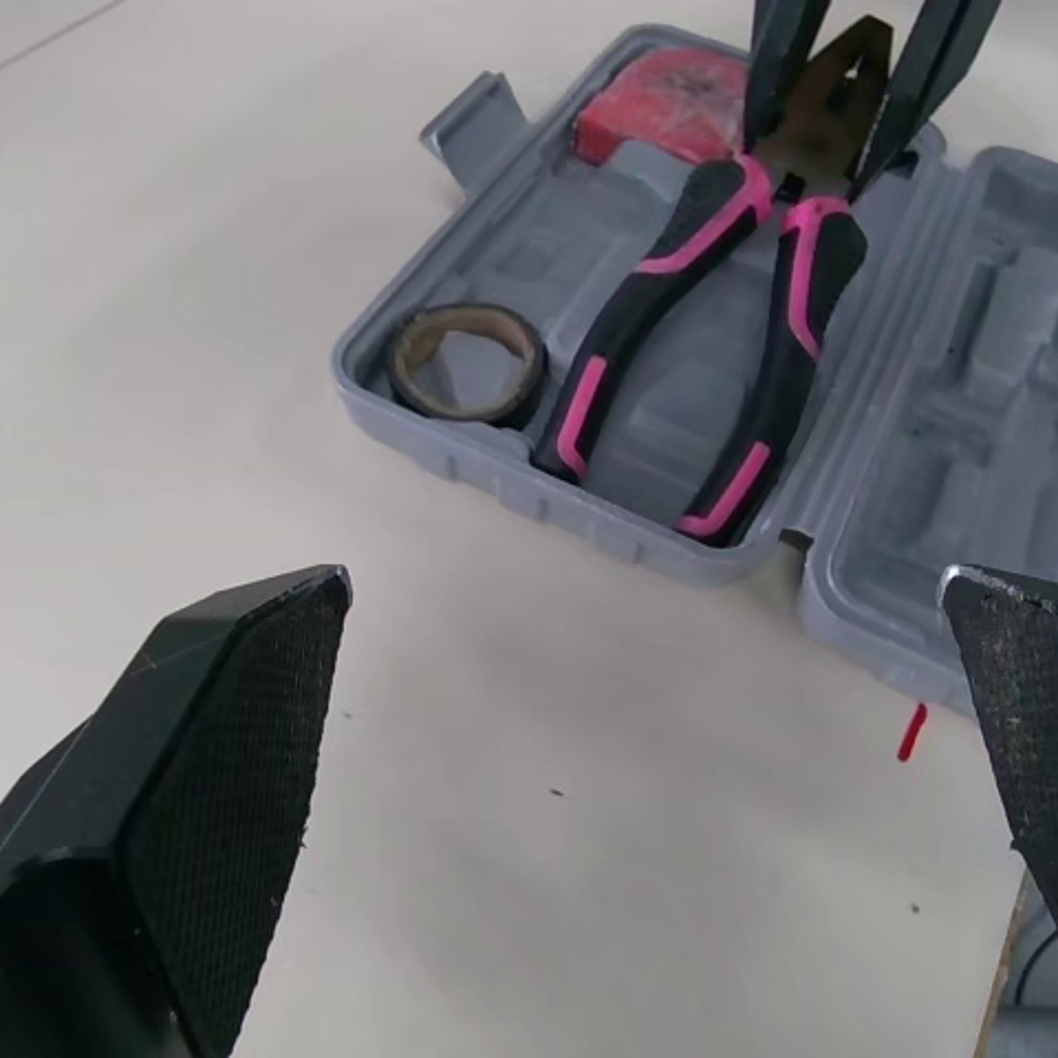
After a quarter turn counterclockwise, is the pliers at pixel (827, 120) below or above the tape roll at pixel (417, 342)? above
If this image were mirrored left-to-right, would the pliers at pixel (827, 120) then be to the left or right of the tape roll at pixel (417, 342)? left
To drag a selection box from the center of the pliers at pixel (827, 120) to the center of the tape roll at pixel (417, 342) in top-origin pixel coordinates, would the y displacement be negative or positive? positive
